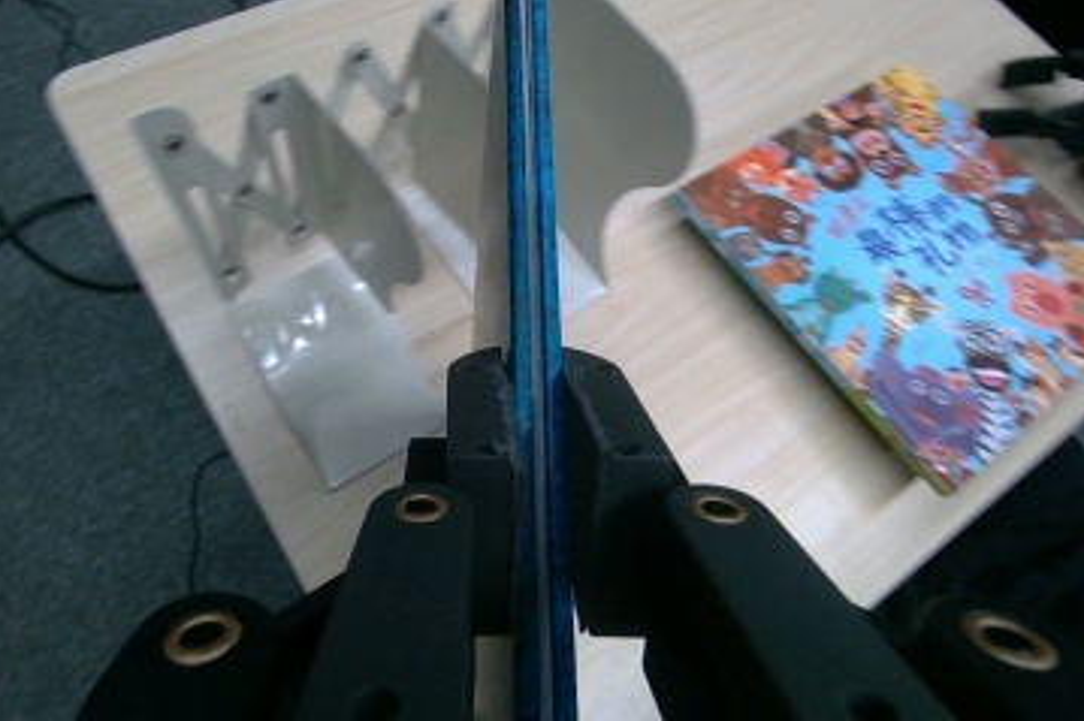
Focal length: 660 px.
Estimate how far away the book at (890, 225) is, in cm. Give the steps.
Actual span ≈ 26.0 cm
Opposite edges: (794, 121), (1053, 403)
Span in the image = √((1053 - 794)² + (403 - 121)²) = 383 px
Depth = focal length × actual span / span in the image = 660 × 26.0 / 383 = 44.8 cm
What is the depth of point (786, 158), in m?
0.480
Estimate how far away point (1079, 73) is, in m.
0.543
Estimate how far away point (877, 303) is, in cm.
43.9
